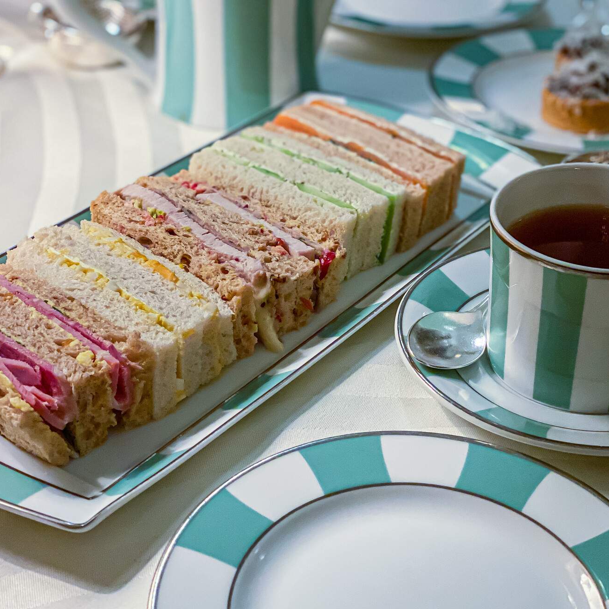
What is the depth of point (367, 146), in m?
1.124
